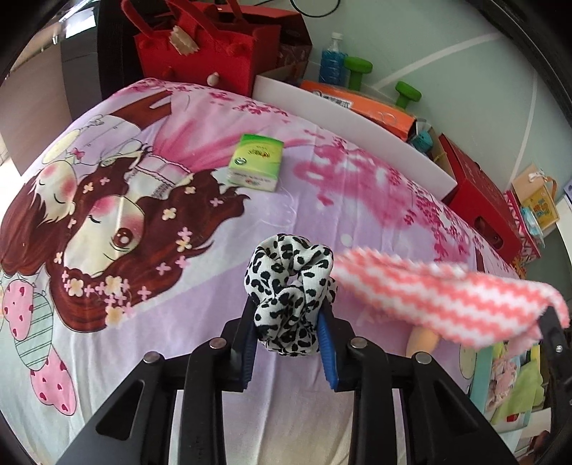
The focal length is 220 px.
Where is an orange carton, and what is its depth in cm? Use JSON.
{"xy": [400, 123], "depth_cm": 27.9}
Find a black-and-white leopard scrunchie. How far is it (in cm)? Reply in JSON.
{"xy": [286, 309], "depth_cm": 9.4}
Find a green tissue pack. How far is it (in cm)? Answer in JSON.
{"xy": [257, 158], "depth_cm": 19.9}
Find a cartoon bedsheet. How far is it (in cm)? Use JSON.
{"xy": [128, 243], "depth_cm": 14.6}
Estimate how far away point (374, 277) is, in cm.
15.0
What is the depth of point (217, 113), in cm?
25.8
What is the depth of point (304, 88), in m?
0.355
